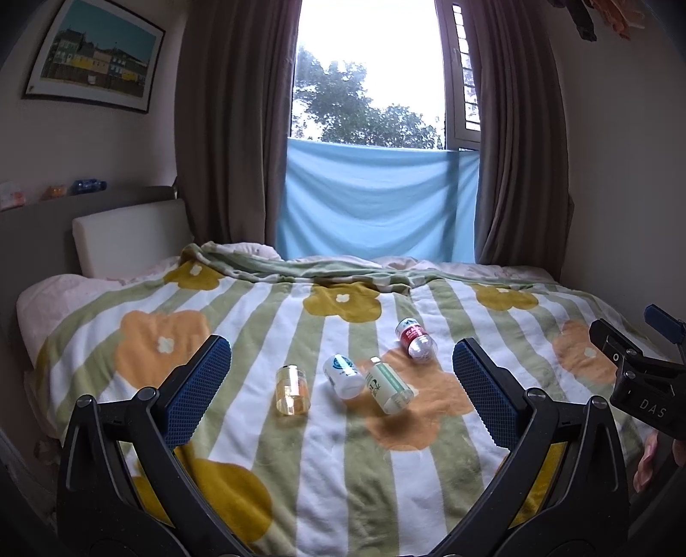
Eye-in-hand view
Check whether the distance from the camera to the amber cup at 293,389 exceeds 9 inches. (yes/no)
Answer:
Yes
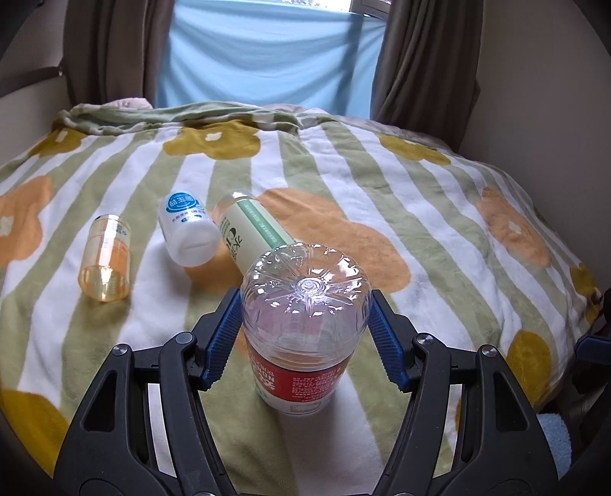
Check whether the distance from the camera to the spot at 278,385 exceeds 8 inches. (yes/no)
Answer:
No
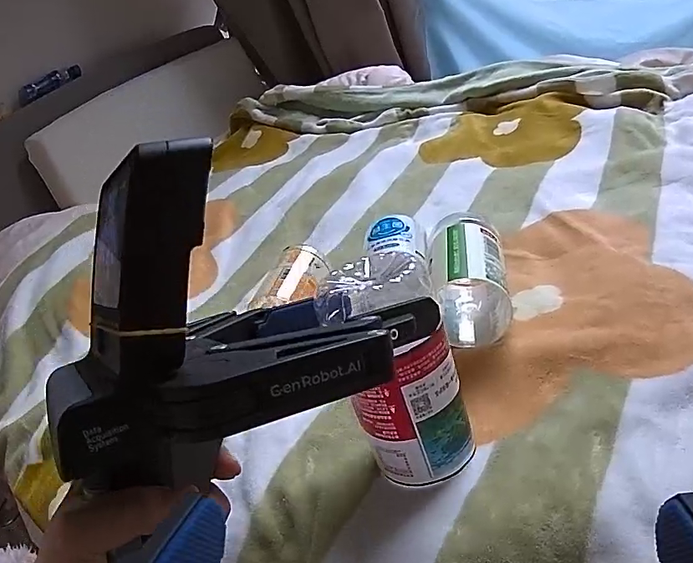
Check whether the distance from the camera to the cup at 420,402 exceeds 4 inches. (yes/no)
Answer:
Yes
